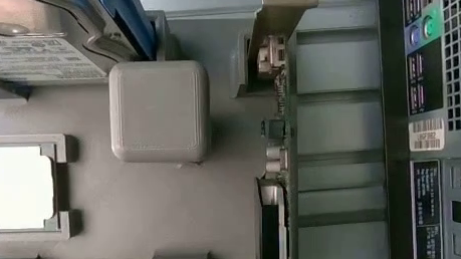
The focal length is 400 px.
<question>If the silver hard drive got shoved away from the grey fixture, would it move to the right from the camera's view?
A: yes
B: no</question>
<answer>B: no</answer>
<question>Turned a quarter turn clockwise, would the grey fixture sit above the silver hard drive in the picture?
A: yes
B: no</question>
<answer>B: no</answer>
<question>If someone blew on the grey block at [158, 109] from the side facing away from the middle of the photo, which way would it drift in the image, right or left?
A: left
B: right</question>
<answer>B: right</answer>
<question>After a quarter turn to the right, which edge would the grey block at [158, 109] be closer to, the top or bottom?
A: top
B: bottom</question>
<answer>A: top</answer>
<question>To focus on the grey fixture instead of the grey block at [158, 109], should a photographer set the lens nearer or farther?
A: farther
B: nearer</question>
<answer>A: farther</answer>
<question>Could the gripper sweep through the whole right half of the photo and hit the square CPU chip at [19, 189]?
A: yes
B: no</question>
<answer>B: no</answer>
